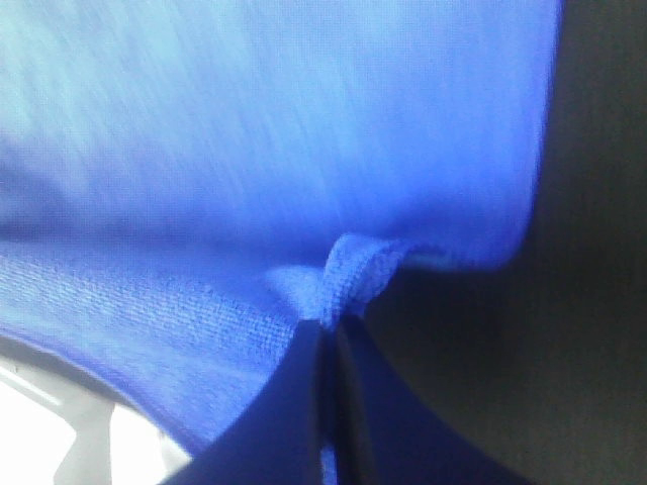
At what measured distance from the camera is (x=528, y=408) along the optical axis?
162 millimetres

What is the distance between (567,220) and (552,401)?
0.058 meters

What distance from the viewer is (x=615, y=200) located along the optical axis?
0.458 feet

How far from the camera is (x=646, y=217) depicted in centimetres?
13.7

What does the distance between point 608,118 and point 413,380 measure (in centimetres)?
10.0

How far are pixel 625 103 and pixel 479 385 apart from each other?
9.5 cm

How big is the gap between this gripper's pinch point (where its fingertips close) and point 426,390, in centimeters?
6.8

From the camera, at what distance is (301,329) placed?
10.9 cm

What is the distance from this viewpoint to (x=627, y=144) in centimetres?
13.6

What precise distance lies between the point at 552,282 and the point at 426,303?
38 mm

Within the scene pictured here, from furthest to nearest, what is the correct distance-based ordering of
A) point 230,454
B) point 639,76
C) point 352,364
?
1. point 639,76
2. point 352,364
3. point 230,454

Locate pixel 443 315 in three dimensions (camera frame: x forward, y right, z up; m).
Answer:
(0.165, 0.039, -0.030)

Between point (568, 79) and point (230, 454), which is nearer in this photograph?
point (230, 454)

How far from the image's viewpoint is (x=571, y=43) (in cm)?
13.6

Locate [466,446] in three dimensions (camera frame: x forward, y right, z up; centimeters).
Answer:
(6.9, 1.9, -3.0)

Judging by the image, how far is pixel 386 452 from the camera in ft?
0.219

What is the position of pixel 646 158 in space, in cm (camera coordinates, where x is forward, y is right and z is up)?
(13.5, 8.5, 1.8)

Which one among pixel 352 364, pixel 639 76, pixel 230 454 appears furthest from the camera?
pixel 639 76

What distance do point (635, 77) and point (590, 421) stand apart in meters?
0.101

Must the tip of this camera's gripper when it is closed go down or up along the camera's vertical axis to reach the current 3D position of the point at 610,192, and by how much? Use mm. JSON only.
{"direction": "up", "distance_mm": 40}

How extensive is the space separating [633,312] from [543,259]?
27mm

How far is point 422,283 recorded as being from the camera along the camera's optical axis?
165mm

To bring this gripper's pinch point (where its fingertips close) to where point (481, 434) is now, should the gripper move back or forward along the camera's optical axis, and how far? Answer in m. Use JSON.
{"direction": "forward", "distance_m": 0.050}

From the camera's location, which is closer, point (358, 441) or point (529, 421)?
point (358, 441)

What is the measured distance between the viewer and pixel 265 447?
0.225ft

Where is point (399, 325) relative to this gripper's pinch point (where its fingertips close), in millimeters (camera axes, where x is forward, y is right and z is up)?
(51, 26, -3)

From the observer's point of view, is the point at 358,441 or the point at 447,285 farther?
the point at 447,285
